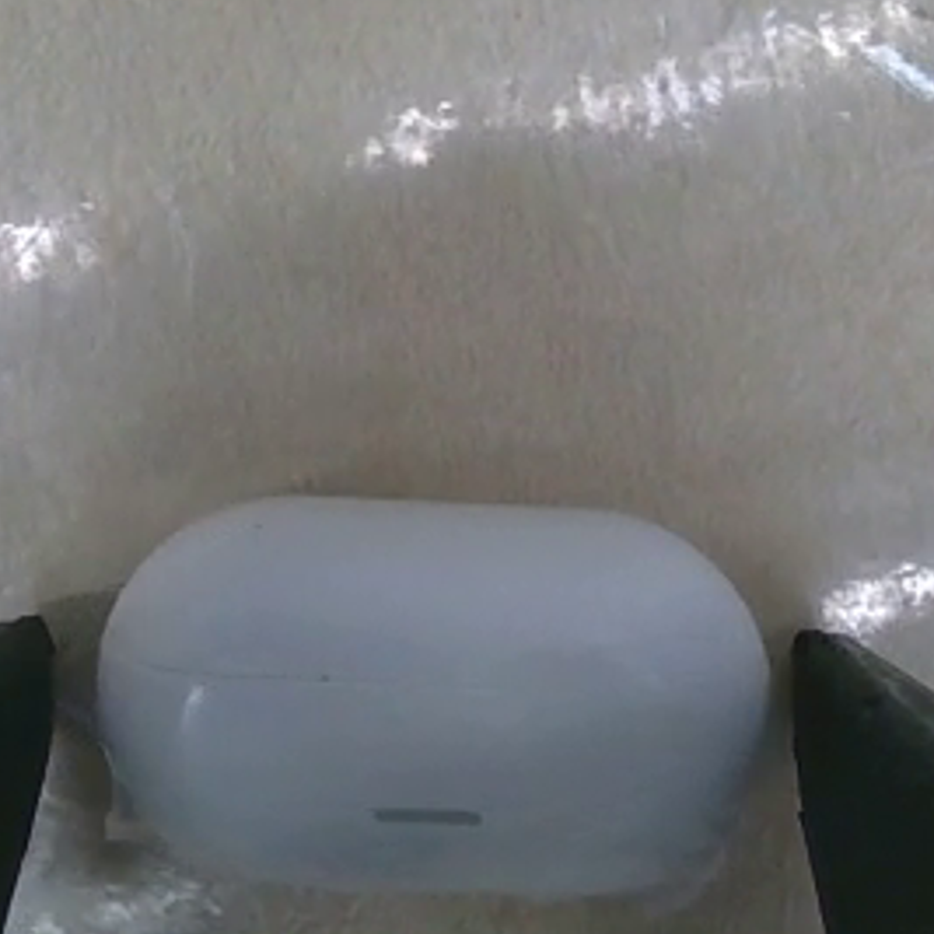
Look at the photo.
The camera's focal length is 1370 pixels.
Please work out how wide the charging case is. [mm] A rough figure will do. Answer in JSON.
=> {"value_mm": 38}
